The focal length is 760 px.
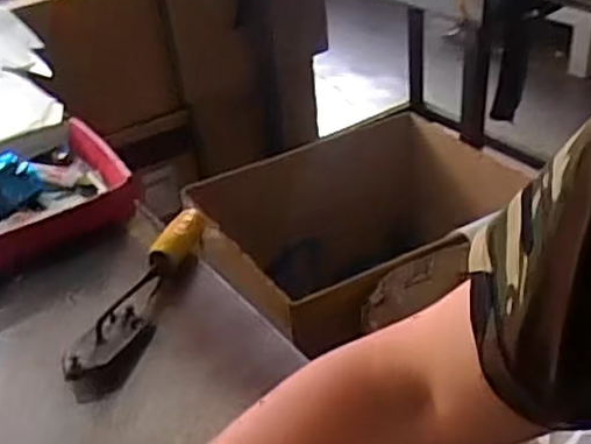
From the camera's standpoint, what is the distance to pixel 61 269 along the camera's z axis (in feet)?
2.992

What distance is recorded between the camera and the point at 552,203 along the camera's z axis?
31.4 centimetres

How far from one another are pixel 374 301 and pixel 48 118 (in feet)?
2.071

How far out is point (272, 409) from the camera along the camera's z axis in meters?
0.425

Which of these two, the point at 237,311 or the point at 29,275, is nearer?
the point at 237,311

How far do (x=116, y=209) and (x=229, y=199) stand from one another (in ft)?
1.921

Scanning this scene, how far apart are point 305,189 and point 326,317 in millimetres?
492

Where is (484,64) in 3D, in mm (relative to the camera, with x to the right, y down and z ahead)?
(394, -328, 1584)

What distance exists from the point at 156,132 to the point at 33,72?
0.698m

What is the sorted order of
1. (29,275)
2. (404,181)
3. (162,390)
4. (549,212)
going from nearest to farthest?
(549,212), (162,390), (29,275), (404,181)

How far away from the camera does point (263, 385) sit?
706mm

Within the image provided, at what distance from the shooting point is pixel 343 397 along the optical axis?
411 mm

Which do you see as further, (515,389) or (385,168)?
(385,168)

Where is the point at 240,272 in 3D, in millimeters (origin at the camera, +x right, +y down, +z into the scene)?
(-85, 77, 1169)

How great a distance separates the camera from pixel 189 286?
33.46 inches

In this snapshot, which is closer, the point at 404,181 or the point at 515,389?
the point at 515,389

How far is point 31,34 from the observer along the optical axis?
1.777 meters

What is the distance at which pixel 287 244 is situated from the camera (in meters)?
1.699

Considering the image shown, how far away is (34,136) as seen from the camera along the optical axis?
1.070 m

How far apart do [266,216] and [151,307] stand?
81.4 cm

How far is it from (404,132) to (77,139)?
0.813 m

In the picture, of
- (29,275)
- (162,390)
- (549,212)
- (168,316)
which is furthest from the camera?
(29,275)

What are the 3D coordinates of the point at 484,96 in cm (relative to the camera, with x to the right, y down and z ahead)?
(41.2, -27.4, 165.3)
